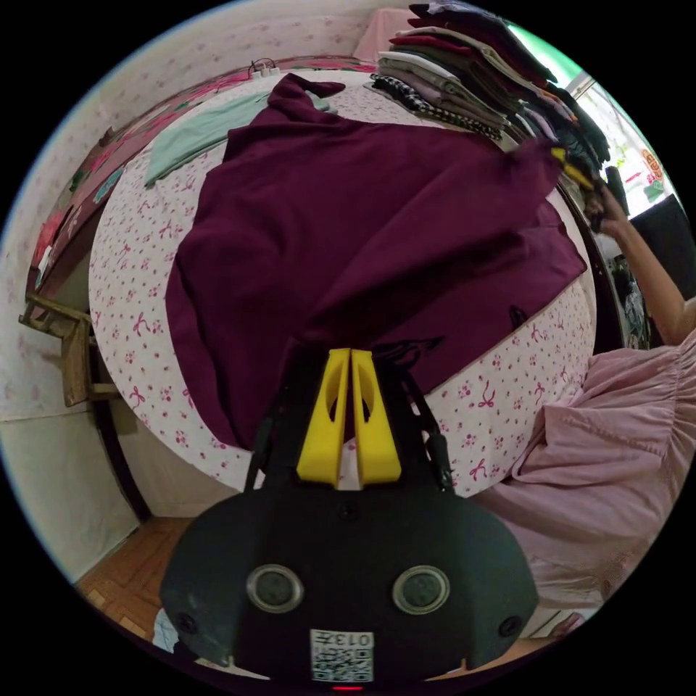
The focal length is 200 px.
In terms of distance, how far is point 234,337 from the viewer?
14.9cm

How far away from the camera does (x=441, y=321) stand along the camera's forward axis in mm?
167

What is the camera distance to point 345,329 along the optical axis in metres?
0.159

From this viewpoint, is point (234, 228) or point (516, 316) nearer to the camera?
point (234, 228)

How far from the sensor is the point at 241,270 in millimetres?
152

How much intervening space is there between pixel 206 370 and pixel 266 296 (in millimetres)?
76

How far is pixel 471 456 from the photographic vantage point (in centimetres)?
18.0

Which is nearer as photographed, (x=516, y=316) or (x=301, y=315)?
(x=301, y=315)

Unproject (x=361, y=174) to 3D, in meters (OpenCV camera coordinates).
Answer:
(0.012, -0.203, 0.181)

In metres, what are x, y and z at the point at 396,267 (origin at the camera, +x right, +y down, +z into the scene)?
(0.038, -0.071, 0.160)

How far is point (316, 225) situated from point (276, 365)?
0.131 meters

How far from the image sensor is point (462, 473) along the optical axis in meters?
0.176

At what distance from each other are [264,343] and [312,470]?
0.116 meters

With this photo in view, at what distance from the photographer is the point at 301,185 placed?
0.172m

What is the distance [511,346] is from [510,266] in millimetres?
95

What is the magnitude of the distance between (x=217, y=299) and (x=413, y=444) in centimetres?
17.5

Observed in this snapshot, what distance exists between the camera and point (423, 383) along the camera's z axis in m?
0.163

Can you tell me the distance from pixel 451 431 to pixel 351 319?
14.5 centimetres

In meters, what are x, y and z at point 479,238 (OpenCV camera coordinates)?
(0.138, -0.122, 0.172)

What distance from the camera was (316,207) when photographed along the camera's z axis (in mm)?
168

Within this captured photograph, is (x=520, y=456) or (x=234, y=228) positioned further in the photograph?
(x=520, y=456)
